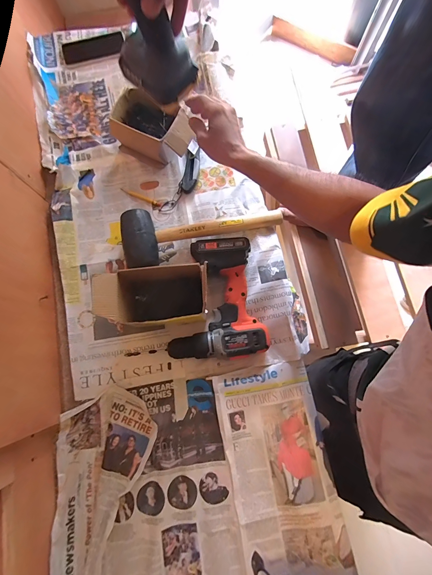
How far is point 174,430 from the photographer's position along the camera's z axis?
0.51 meters

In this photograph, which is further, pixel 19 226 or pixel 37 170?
pixel 37 170

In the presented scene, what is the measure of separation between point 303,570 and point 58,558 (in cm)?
40.0

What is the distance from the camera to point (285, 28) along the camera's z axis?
1639mm

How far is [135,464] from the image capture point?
19.68 inches

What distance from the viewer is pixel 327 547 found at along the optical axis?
1.498 feet

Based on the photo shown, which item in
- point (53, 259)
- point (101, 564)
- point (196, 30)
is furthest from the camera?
point (196, 30)

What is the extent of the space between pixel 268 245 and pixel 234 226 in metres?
0.08

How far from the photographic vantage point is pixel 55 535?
0.46m

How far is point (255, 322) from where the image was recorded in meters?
0.51

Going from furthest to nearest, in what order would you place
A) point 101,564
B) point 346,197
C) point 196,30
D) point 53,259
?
point 196,30 → point 53,259 → point 101,564 → point 346,197

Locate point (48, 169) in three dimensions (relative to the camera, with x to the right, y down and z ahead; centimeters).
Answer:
(-38.2, -26.8, 63.3)

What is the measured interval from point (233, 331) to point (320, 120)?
1.60m

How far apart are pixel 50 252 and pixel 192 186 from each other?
1.087ft

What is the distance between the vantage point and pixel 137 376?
53.4 centimetres

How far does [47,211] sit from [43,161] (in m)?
0.13

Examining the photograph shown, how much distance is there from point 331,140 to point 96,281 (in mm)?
1539

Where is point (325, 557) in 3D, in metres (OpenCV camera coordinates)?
(0.179, 0.441, 0.454)

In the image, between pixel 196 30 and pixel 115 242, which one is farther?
pixel 196 30

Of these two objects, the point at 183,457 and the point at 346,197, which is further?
the point at 183,457

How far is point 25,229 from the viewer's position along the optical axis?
0.52 m

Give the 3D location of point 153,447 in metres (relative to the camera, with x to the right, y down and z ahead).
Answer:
(-0.114, 0.291, 0.504)

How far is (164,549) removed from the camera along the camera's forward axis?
0.47 metres
